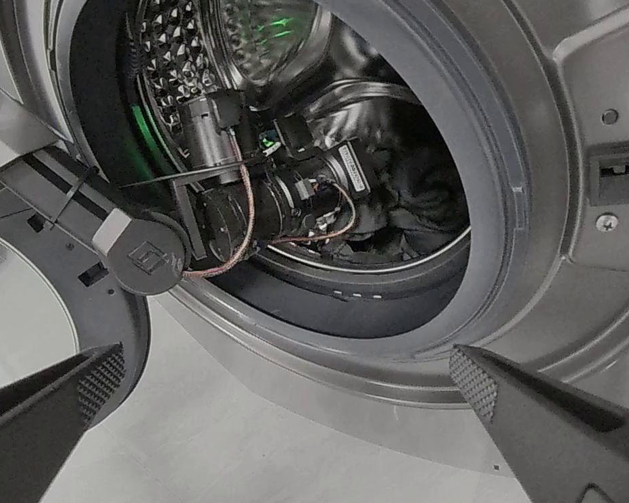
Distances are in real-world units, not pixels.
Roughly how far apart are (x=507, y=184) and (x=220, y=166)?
0.17m

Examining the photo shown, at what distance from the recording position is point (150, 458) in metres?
0.63

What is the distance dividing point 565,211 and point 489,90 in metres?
0.06

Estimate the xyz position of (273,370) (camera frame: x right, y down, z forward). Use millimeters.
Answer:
(-48, 148, 436)

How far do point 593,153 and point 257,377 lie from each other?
505 millimetres

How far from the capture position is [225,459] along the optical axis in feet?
1.91

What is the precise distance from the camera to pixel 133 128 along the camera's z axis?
0.28m

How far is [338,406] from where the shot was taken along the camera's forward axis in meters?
0.43

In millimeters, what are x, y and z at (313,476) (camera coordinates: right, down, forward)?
(4, 348, 513)

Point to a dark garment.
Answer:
(419, 186)

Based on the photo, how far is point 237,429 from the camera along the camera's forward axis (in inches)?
24.48

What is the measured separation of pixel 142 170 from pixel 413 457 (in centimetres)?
50.9

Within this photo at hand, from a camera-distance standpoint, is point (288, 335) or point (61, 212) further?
point (288, 335)

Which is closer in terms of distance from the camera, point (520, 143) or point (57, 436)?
point (57, 436)

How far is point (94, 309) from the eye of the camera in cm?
34.0

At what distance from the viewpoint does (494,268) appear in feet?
0.48

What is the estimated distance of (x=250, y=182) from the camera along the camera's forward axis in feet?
0.78

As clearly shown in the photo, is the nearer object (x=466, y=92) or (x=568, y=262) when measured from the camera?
(x=466, y=92)
